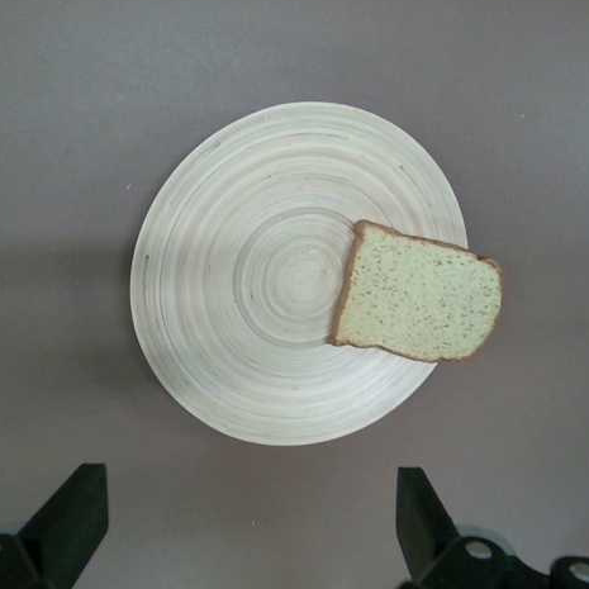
<question>What's the along-axis gap between the gripper tips and the plate at (269, 323)?</question>
<answer>roughly 11.3 inches</answer>
